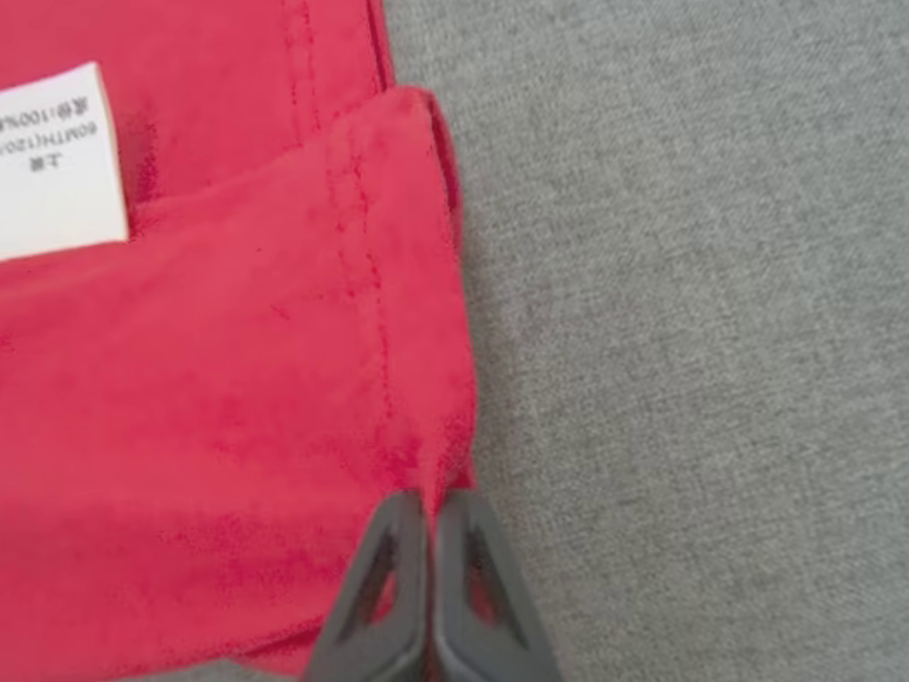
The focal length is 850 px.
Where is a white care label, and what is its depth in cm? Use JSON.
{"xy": [35, 127], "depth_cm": 14.8}
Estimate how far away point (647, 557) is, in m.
0.130
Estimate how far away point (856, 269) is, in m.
0.132
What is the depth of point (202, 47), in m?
0.164
